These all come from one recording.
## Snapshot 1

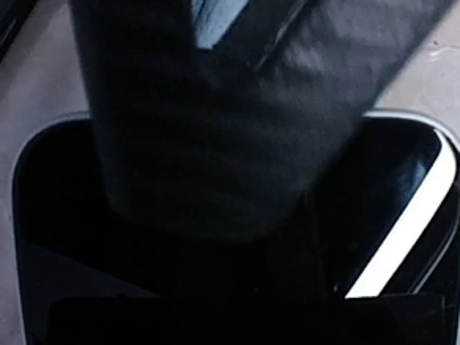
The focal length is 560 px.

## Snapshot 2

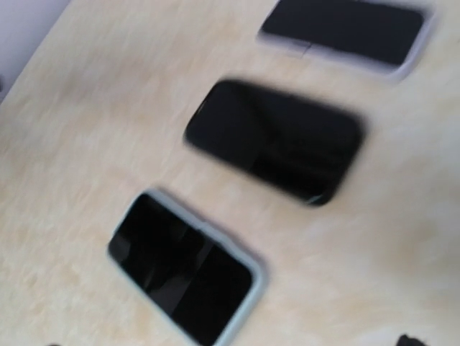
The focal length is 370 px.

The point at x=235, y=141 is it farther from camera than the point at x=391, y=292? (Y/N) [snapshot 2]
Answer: Y.
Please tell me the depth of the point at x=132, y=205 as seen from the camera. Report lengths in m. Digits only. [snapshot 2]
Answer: 0.334
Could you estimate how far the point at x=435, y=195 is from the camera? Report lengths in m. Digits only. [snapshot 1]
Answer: 0.080
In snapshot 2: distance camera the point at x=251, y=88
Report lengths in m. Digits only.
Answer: 0.320
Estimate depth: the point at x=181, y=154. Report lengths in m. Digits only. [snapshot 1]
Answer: 0.048
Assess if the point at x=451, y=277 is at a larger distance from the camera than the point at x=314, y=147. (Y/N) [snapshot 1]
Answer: Y.
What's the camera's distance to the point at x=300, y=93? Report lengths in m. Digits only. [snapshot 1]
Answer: 0.045
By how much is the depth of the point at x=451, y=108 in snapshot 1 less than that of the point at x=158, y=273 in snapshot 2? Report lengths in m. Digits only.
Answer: 0.094
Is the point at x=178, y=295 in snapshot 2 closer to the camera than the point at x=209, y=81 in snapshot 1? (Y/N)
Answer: N.
